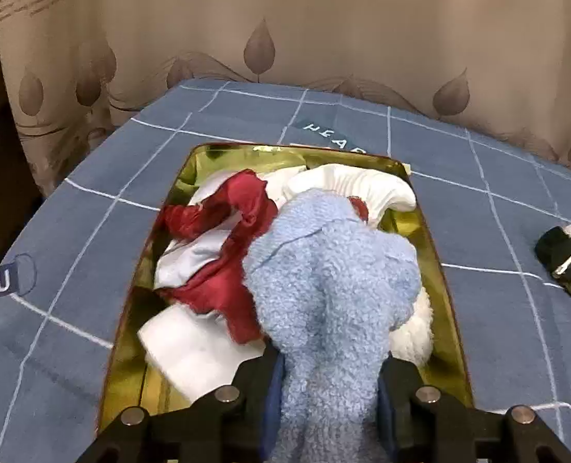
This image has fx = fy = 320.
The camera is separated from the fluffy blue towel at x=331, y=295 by 0.095 meters.
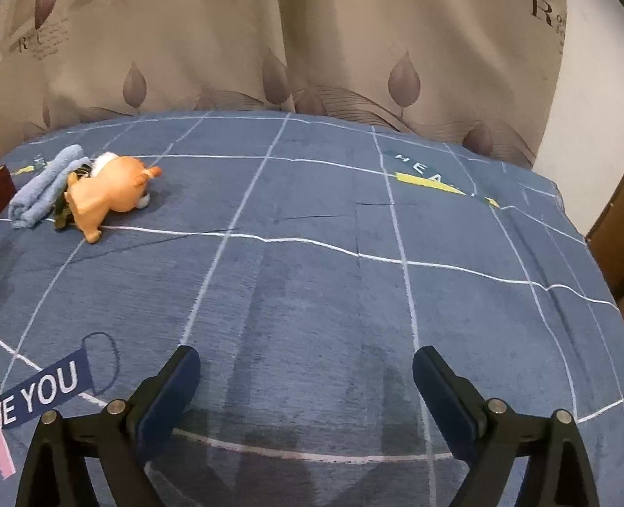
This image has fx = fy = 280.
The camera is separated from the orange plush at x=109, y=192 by 0.156 meters.
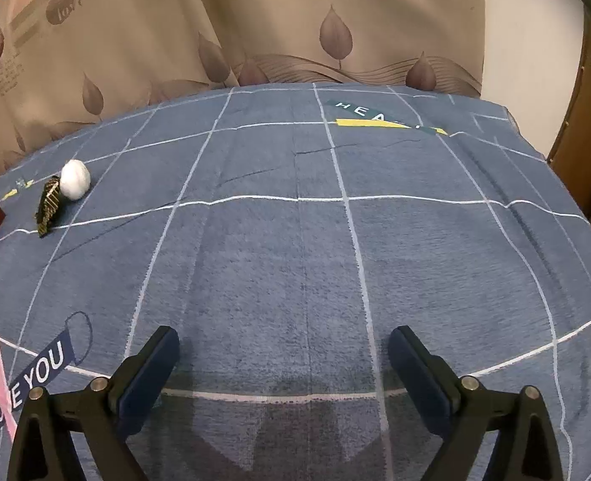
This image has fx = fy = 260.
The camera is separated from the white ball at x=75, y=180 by 0.185 meters.
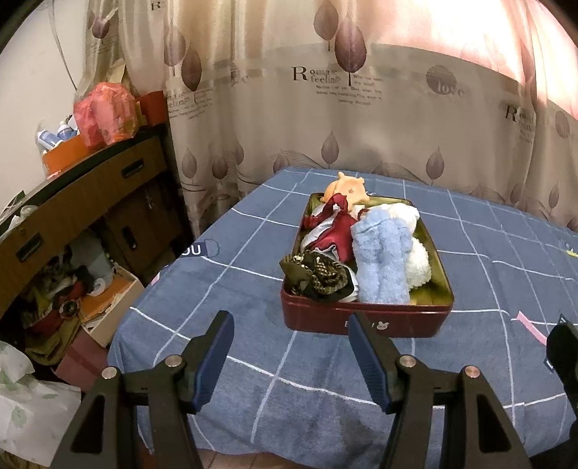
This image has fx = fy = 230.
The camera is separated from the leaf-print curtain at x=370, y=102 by 0.472 meters.
